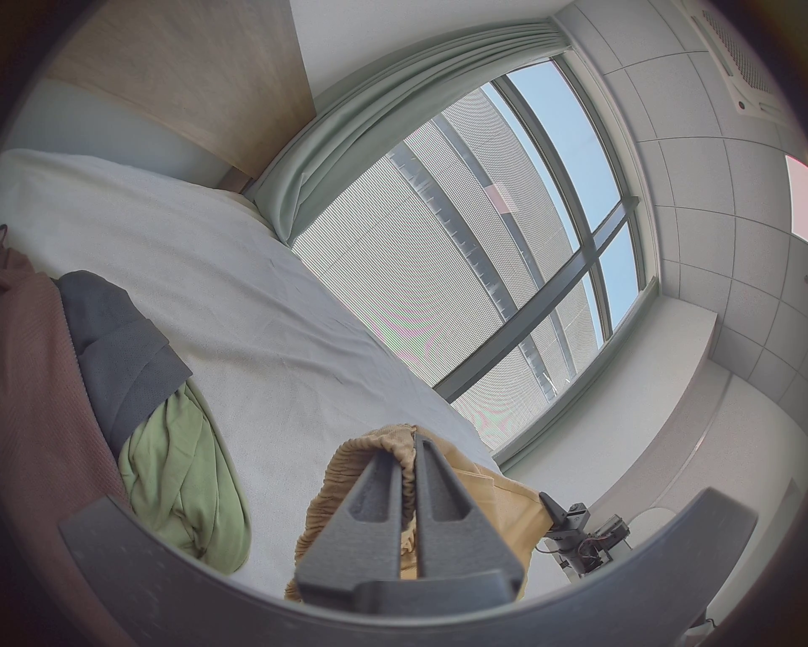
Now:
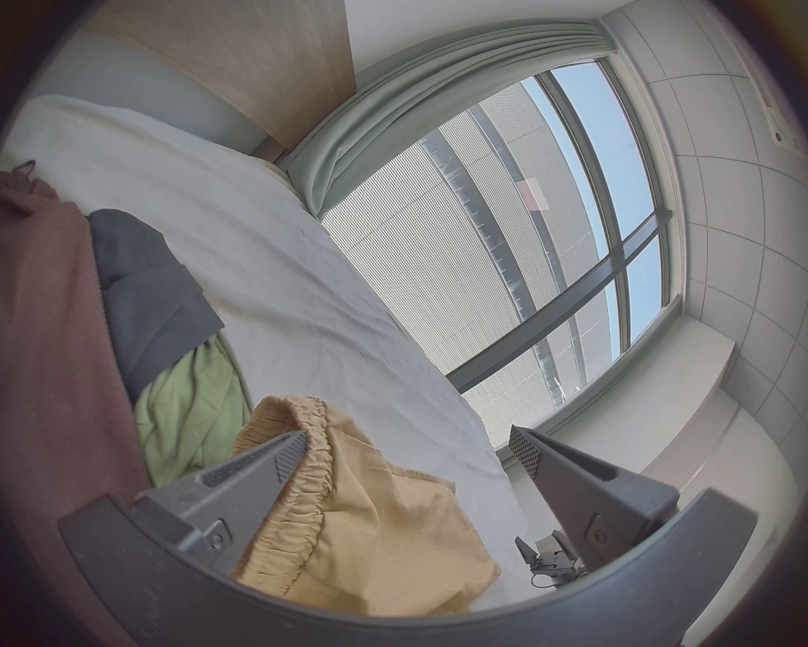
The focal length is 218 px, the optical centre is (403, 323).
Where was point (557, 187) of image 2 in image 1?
[525, 187]
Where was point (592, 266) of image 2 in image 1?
[567, 260]
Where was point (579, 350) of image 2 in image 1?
[565, 343]
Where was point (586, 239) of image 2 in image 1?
[558, 235]
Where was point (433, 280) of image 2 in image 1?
[411, 293]
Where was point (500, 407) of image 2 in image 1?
[493, 410]
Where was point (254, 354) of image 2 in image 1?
[225, 396]
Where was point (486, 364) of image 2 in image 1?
[473, 369]
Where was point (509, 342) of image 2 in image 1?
[494, 344]
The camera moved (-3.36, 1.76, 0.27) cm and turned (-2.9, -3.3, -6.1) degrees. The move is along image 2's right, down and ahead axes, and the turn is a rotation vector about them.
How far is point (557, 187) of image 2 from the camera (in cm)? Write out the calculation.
In image 1: (525, 187)
Lens distortion: too large to triangulate
Depth by eye: about 102.1 cm
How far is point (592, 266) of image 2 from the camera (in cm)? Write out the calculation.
In image 1: (567, 260)
Lens distortion: too large to triangulate
Depth by eye: about 131.1 cm
